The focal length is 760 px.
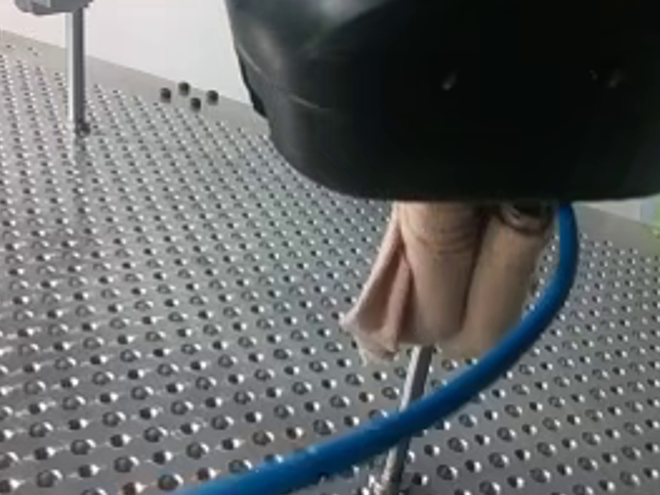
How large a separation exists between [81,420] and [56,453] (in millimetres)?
21

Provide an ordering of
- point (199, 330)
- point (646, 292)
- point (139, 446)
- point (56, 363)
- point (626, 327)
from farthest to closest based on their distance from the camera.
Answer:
point (646, 292), point (626, 327), point (199, 330), point (56, 363), point (139, 446)

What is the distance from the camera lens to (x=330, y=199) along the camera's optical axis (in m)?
0.573

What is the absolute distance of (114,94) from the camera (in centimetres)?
70.1

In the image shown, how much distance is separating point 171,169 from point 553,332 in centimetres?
30.1

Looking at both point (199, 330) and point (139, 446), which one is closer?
point (139, 446)

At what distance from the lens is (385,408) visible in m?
0.370

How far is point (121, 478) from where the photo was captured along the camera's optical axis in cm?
31.2

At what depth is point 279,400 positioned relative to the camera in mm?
366

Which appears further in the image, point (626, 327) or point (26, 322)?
point (626, 327)

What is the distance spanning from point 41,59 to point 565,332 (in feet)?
1.822

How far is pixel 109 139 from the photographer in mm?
609

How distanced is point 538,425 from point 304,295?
0.511 ft

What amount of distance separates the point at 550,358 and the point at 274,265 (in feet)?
0.579

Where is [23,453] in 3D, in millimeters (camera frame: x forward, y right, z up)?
(319, -121, -82)

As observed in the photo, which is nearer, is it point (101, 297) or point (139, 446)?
point (139, 446)

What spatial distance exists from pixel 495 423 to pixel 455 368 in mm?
46

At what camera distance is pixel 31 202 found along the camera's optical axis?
1.665ft

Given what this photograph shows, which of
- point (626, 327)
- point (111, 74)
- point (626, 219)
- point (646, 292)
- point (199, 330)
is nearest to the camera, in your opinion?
point (199, 330)

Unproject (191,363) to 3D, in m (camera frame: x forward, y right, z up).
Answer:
(0.382, -0.067, -0.057)

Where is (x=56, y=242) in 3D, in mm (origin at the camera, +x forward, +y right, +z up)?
(465, -157, 3)

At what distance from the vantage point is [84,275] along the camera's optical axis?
438mm

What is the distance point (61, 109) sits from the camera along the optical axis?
0.650m
